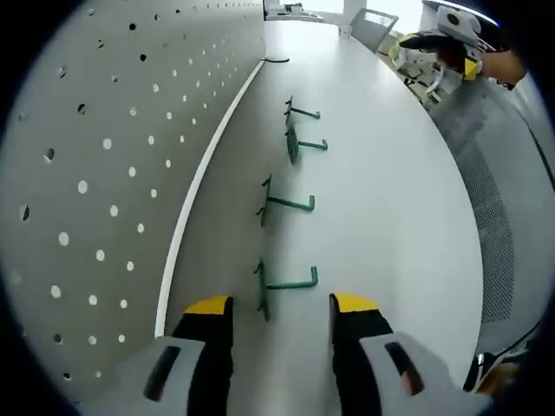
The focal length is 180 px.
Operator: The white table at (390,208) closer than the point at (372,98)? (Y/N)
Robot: Y
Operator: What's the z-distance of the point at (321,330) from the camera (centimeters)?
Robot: Around 11.2 cm
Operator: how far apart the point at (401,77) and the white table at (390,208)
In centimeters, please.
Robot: Around 297.3 cm
